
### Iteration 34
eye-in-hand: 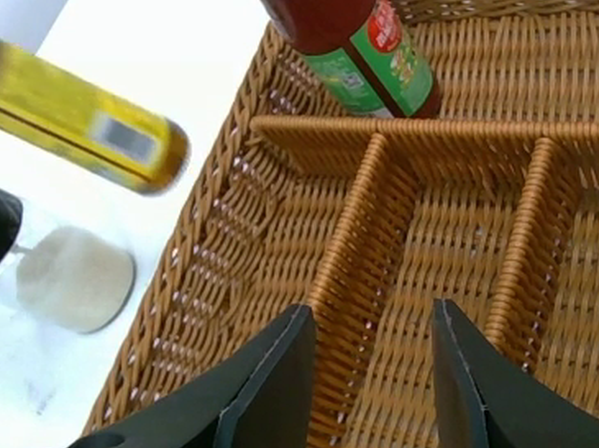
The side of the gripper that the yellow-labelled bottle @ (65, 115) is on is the left.

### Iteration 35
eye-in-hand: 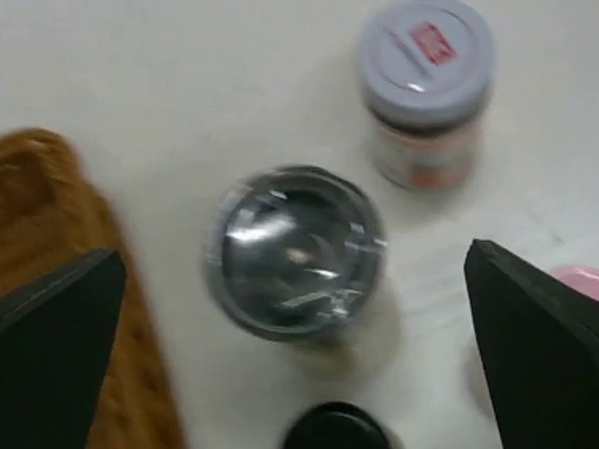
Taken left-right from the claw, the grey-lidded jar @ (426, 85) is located 55mm to the right.
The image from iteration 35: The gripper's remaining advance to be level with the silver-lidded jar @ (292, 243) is 38mm.
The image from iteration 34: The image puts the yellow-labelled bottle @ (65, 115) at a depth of 287mm.
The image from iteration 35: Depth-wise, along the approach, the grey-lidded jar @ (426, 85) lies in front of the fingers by 124mm.
